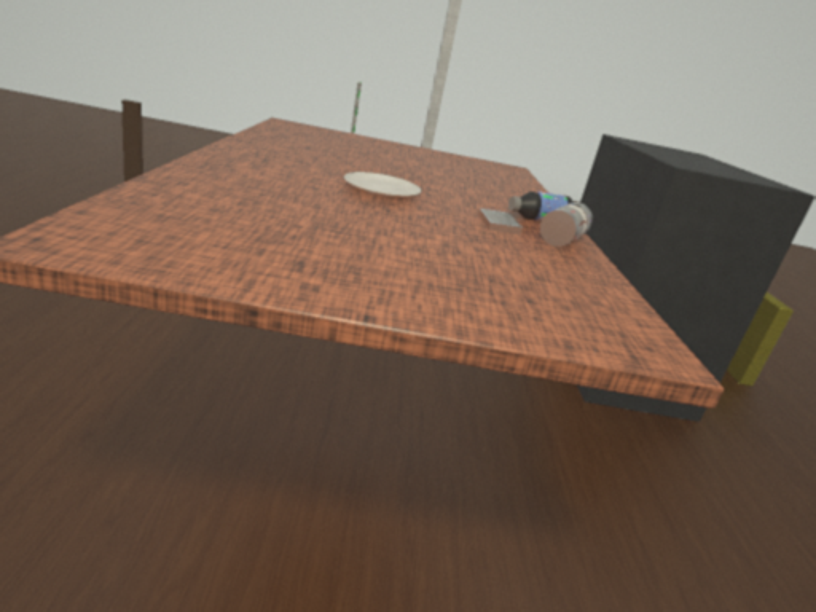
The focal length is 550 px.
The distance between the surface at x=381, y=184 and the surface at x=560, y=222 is 40.1cm.
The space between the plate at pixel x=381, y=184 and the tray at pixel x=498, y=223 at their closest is 13.1cm.
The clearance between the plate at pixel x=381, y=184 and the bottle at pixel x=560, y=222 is 26.5cm.
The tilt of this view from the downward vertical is 65°.
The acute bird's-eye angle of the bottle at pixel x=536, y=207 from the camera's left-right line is 16°.
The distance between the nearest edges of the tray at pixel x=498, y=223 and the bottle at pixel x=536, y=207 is 1.8cm.
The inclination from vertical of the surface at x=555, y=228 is 0°.
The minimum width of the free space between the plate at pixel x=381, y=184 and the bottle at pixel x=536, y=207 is 18.7cm.
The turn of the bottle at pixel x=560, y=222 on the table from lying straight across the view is 57°.
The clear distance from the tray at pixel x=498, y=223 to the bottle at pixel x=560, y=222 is 3.3cm.
